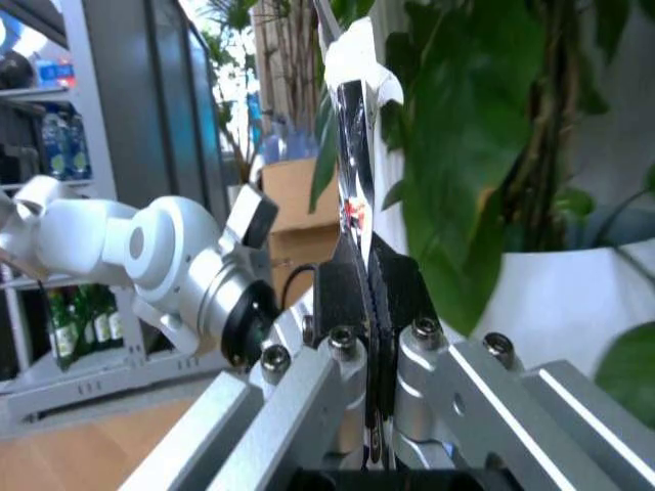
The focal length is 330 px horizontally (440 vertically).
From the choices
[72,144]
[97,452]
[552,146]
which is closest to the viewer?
[552,146]

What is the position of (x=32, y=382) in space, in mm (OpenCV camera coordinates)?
(-1093, 370, 1223)

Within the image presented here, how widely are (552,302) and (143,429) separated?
1.154 m

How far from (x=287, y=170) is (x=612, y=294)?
883mm

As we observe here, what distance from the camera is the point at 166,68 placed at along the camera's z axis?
1725mm

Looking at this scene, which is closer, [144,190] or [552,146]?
[552,146]

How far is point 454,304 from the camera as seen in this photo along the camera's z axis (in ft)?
1.326

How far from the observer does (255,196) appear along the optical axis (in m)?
0.330

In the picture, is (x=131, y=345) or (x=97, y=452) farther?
(x=131, y=345)

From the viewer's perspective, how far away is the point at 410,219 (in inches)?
17.87

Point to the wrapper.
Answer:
(353,153)

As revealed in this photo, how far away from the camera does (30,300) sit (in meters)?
1.355

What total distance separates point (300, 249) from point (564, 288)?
78.6 cm

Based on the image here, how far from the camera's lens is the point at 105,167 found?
111.6 cm

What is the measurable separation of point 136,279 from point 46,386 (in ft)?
4.054

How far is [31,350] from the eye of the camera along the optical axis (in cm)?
134.3

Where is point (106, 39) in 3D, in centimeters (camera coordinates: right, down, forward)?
(-78.3, -56.7, 117.6)

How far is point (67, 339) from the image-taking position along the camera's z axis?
50.14 inches
